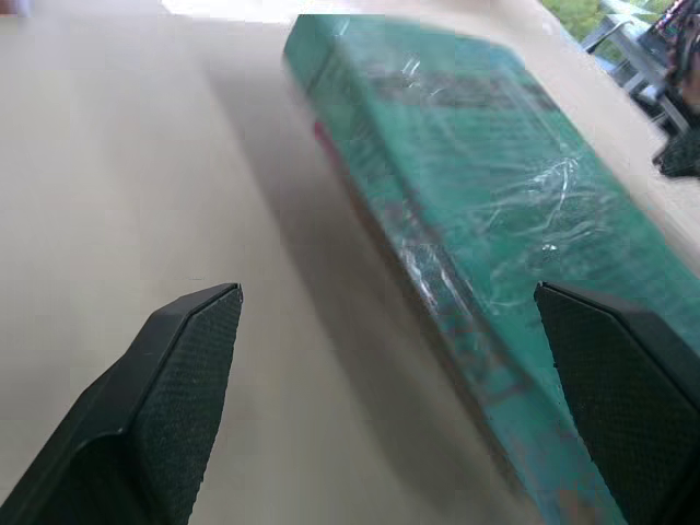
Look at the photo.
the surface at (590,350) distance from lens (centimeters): 7.9
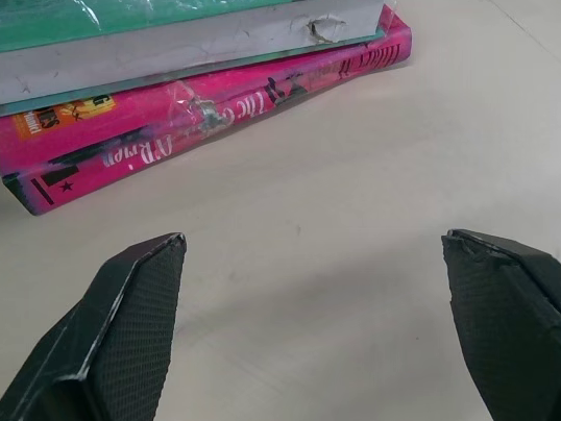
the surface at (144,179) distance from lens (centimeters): 19.2
